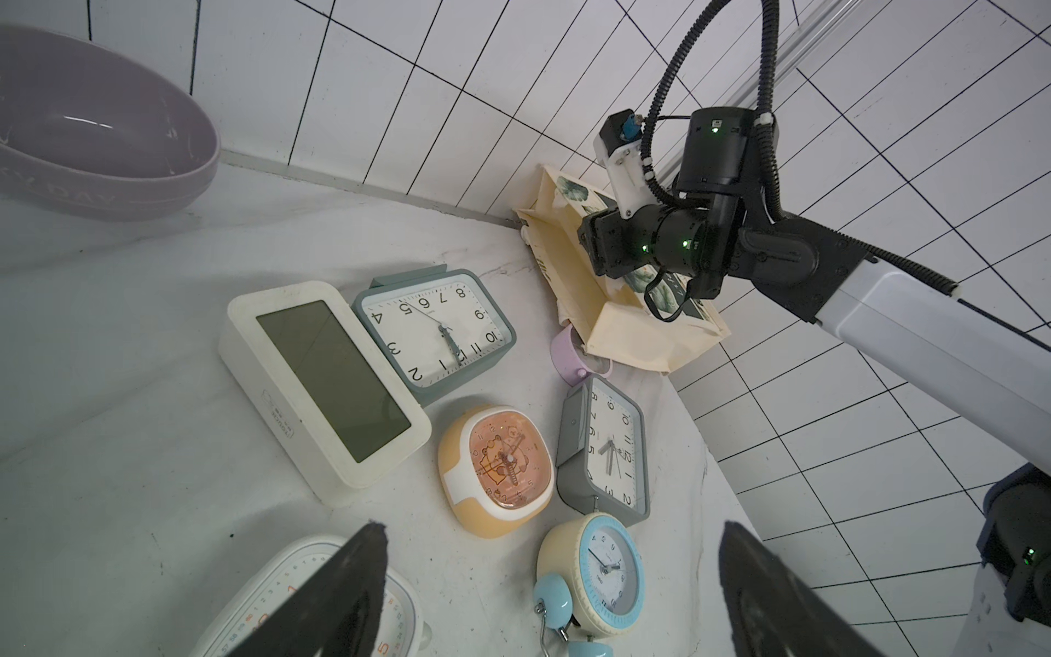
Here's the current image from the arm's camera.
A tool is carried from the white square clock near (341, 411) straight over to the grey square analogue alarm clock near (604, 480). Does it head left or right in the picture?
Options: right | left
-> right
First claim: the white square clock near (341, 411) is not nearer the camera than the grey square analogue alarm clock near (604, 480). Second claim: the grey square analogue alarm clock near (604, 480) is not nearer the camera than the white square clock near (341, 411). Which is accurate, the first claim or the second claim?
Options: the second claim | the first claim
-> the second claim
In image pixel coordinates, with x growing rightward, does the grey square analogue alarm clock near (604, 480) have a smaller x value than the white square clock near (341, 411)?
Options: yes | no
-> no
